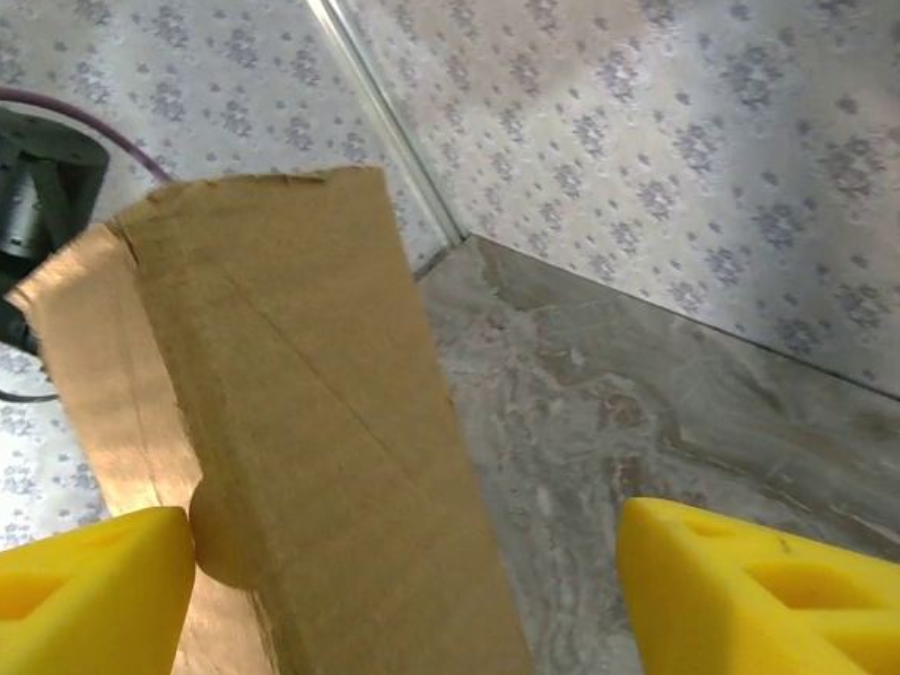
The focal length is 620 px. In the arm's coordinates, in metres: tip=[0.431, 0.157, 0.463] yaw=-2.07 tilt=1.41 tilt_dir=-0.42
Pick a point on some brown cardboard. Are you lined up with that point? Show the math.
Brown cardboard: pixel (233, 331)
Going straight down, the gripper lands: below the picture
Gap right in the picture ≈ -0.008 m
Gap up in the picture ≈ 0.010 m
Picture right, in the arm's axes = (cos(yaw), sin(yaw)) = (cos(-2.07), sin(-2.07)) = (-0.479, -0.878)
Picture up, in the arm's axes = (-sin(yaw), cos(yaw)) = (0.878, -0.479)
Move = gap right × picture right + gap up × picture up = -0.008 × (-0.479, -0.878) + 0.010 × (0.878, -0.479) = (0.013, 0.002) m
Target = tip + move = (0.431, 0.157) + (0.013, 0.002) = (0.444, 0.159) m
Distance to move = √(0.013² + 0.002²) = 0.013 m
Lined up (within 0.02 m)? 0.013 < 0.02, so yes
